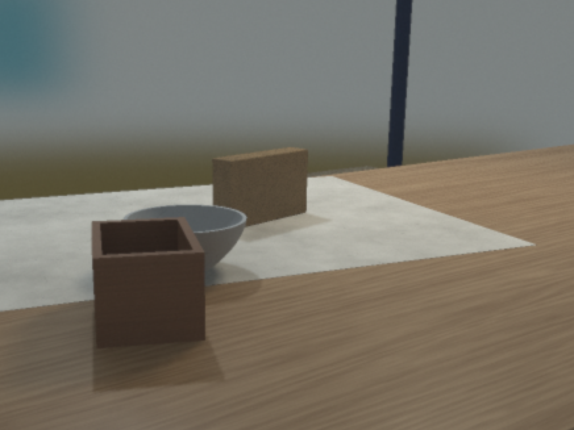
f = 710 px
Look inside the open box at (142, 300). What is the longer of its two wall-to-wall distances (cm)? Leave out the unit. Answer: 7.5
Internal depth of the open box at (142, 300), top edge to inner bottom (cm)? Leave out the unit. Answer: 4.8
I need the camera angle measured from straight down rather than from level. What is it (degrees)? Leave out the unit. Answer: 77
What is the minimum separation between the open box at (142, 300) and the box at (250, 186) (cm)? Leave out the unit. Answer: 16.9
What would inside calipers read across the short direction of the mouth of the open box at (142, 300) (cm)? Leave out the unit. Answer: 5.1
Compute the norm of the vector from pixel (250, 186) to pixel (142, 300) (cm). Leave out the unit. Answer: 28.4
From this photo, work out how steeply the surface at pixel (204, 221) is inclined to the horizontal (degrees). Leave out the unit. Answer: 63
